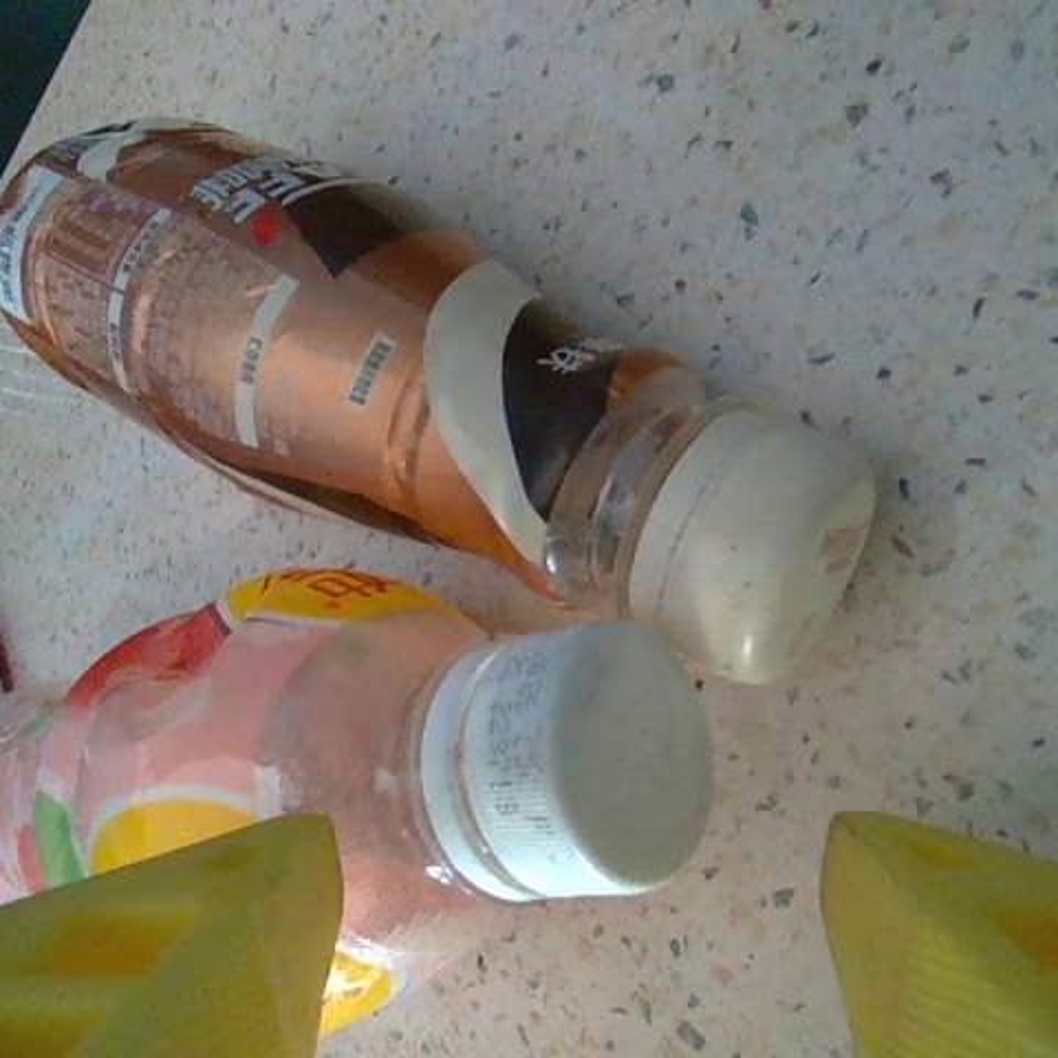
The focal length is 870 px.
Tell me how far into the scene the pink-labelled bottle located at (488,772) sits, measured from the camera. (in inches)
3.5
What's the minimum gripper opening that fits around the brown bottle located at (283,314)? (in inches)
1.7
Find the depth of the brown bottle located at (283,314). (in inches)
4.8
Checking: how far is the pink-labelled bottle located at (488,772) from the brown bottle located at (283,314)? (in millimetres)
73
